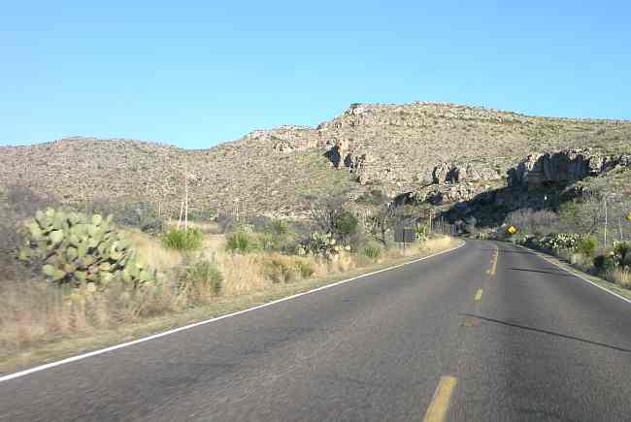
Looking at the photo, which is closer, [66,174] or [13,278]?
[13,278]

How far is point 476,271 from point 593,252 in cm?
1389

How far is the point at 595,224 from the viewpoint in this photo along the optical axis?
51438 millimetres

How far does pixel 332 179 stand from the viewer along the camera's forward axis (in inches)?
3105

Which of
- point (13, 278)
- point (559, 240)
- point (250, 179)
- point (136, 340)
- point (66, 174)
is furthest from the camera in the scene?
point (250, 179)

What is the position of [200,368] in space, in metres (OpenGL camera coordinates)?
(-1.34, -1.83, -6.36)

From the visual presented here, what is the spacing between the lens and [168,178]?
2564 inches

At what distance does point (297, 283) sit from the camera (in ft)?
57.0

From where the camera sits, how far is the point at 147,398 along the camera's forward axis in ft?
17.0

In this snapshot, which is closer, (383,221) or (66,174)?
(383,221)

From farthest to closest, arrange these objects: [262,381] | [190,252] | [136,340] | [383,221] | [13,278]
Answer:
[383,221]
[190,252]
[13,278]
[136,340]
[262,381]

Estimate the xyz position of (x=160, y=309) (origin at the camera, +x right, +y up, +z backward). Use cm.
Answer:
(-305, -195, -1079)

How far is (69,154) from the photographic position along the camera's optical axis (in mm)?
71125

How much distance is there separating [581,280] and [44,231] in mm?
19627

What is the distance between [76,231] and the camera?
10.7 metres

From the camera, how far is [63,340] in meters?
8.03

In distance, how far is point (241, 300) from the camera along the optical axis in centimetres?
1309

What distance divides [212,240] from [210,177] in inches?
1840

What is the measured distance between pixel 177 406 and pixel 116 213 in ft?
79.9

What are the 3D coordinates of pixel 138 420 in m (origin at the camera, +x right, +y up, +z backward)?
(-1.49, -1.76, -4.59)

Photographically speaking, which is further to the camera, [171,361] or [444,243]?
[444,243]

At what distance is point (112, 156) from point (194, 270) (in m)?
65.2

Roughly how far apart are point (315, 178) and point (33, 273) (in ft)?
224
